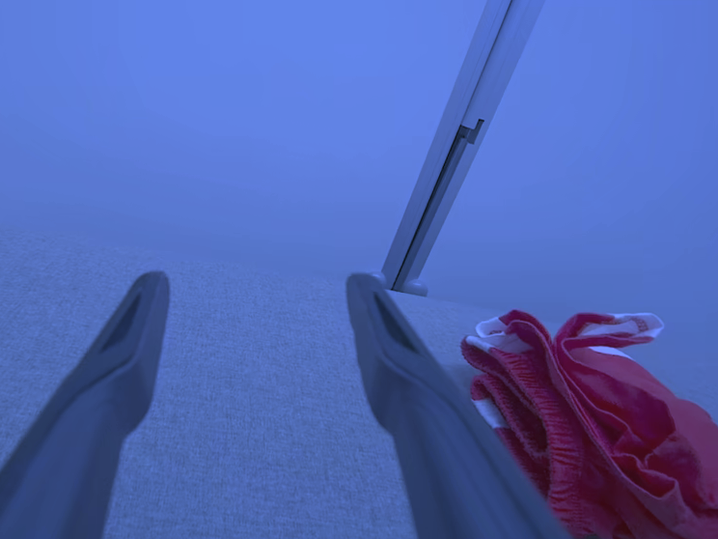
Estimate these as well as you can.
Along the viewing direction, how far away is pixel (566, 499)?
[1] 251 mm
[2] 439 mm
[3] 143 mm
[1] 251 mm
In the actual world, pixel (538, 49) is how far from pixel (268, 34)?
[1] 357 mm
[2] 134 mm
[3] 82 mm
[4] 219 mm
[1] 357 mm
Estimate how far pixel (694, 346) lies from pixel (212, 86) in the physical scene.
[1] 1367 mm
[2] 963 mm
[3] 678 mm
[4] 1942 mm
[2] 963 mm
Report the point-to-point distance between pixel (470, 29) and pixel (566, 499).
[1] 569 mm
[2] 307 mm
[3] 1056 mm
[1] 569 mm
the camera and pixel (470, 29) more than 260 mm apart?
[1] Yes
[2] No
[1] Yes
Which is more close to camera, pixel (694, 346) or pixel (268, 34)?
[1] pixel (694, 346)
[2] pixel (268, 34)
[2] pixel (268, 34)
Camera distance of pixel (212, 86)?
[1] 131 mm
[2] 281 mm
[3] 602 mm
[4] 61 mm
[3] 602 mm
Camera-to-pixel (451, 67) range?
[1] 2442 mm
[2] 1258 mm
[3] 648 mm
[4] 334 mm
[3] 648 mm
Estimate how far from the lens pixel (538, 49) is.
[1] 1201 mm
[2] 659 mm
[2] 659 mm
